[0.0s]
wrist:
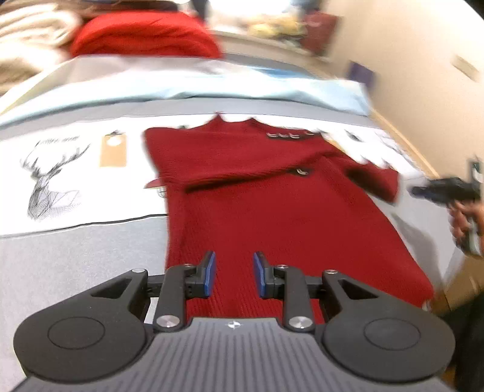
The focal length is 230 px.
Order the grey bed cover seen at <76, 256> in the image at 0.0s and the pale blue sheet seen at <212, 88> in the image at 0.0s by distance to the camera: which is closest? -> The grey bed cover.
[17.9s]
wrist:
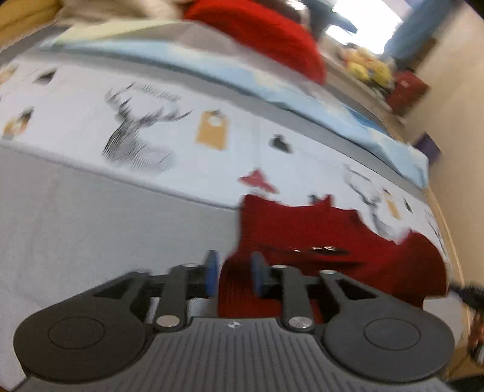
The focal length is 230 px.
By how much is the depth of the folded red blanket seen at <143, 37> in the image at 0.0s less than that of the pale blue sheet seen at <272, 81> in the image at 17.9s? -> 0.165 m.
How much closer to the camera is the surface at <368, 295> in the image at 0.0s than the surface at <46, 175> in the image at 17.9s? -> 0.164 m.
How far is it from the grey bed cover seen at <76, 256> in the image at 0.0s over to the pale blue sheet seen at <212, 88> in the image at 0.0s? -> 0.628 m.
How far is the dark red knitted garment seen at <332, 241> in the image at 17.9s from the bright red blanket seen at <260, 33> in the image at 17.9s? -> 0.679 m.
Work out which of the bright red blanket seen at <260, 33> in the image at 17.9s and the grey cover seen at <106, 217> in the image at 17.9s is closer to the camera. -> The grey cover.
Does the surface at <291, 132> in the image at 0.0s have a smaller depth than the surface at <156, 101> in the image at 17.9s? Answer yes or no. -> No.
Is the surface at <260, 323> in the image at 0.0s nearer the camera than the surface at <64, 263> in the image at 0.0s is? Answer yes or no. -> Yes.
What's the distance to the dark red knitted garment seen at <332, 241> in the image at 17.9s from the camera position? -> 0.350 m.
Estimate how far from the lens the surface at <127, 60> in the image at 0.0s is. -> 0.579 m.
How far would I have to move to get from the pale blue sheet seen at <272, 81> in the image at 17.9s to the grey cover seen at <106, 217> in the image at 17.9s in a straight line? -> 0.692 m.
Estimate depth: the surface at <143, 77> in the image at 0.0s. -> 0.615 m.
